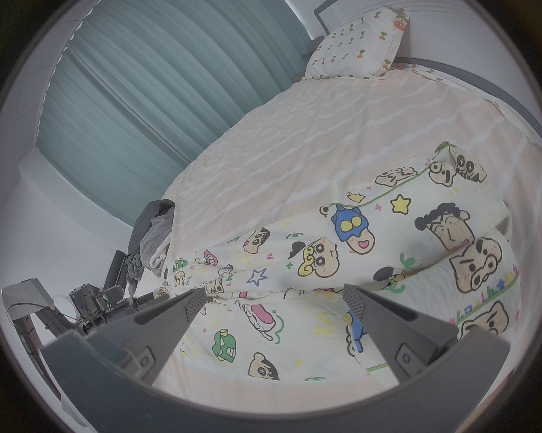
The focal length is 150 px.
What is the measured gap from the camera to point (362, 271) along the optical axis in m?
0.108

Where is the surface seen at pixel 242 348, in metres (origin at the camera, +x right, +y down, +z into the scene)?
(-0.034, 0.158, 0.138)

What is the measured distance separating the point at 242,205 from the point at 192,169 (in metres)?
0.868

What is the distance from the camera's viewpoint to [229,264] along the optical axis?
8.44 inches

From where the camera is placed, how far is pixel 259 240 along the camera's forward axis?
0.206m

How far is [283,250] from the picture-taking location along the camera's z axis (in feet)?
0.557

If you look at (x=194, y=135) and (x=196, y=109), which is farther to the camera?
(x=194, y=135)

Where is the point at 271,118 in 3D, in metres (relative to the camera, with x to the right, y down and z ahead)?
(0.003, -0.436, 0.571)

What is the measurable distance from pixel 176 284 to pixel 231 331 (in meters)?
0.168

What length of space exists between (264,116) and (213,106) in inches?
32.29

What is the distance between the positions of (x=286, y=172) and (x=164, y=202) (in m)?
0.614

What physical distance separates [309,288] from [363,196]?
0.123 m

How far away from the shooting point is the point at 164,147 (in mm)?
1214

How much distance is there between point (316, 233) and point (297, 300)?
3.15 inches

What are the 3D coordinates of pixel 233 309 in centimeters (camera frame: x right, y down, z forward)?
(-4.9, 12.1, 16.9)

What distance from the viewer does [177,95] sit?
0.928m

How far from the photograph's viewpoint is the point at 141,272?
530 mm

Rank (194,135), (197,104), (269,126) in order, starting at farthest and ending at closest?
1. (194,135)
2. (197,104)
3. (269,126)

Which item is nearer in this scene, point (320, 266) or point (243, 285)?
point (320, 266)

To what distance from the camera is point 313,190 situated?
221 millimetres

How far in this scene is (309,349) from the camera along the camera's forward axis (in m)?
0.108

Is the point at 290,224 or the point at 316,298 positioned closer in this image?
the point at 316,298

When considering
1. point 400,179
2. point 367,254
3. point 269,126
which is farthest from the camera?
point 269,126
